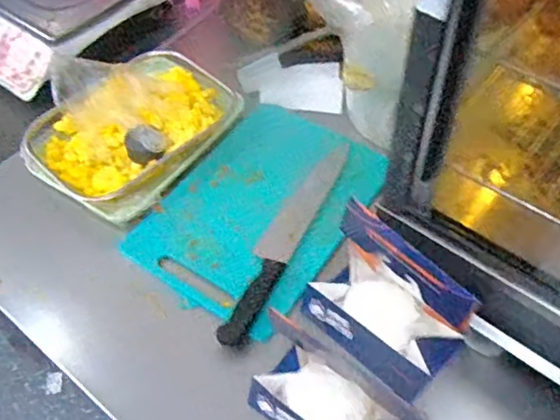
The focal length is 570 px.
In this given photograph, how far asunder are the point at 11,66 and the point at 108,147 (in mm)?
304

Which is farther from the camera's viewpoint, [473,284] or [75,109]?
[75,109]

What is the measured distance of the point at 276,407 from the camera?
0.612 m

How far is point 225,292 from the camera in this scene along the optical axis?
732 mm

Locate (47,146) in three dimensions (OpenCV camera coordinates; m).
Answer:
(-0.349, -0.095, 0.863)

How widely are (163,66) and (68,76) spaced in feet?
0.560

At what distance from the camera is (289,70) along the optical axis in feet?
2.991

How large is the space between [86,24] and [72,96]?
0.733 ft

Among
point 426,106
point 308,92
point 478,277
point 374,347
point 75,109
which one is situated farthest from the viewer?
point 308,92

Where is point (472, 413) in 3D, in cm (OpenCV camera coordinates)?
(22.9, 24.3, 68.0)

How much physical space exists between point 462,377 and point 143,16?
2.630 feet

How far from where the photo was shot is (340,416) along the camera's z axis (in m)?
0.585

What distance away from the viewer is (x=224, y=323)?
691mm

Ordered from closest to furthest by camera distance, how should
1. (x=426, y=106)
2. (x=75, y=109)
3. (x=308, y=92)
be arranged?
(x=426, y=106)
(x=75, y=109)
(x=308, y=92)

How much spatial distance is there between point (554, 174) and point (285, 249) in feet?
1.094

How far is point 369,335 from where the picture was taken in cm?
65.8

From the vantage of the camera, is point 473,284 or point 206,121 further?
point 206,121

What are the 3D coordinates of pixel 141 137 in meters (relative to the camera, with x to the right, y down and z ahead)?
(-0.195, -0.101, 0.809)

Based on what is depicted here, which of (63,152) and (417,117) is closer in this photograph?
(417,117)

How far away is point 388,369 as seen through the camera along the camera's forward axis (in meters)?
0.647

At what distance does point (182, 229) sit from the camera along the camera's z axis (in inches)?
31.20

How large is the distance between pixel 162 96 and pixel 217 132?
9.7 cm

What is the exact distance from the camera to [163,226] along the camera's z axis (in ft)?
2.608
